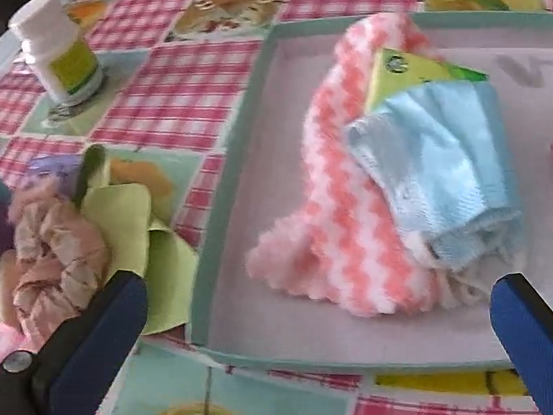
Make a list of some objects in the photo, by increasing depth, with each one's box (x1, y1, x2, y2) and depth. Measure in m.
1. blue face mask: [346, 81, 525, 289]; 0.176 m
2. pink striped cloth: [246, 13, 484, 316]; 0.180 m
3. beige scrunchie: [9, 180, 109, 346]; 0.195 m
4. green packet: [365, 48, 488, 113]; 0.214 m

